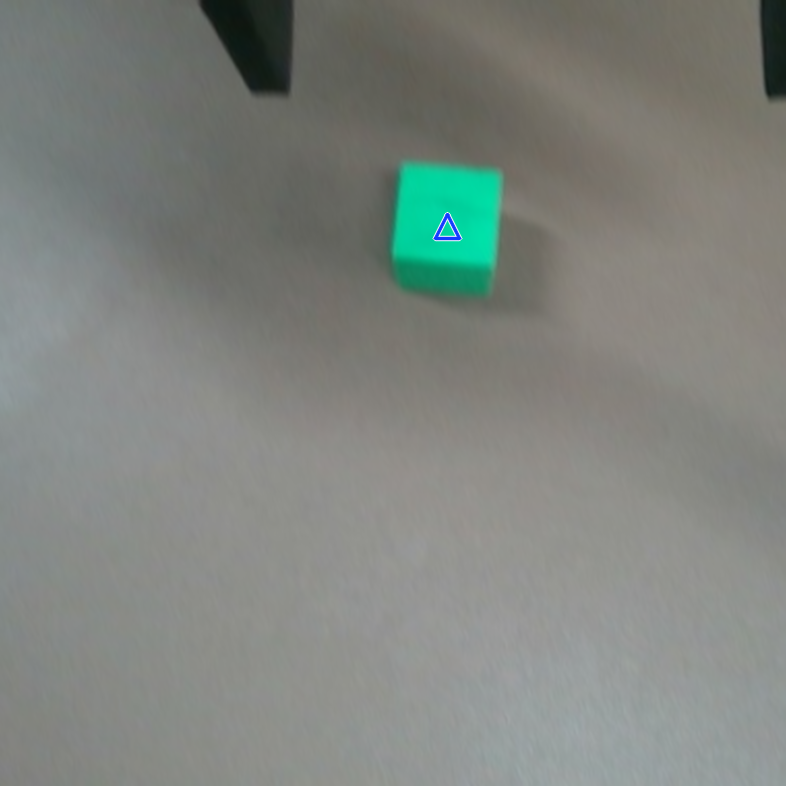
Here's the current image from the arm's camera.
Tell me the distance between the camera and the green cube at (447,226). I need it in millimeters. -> 256 millimetres
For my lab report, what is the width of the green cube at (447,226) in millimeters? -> 33 millimetres
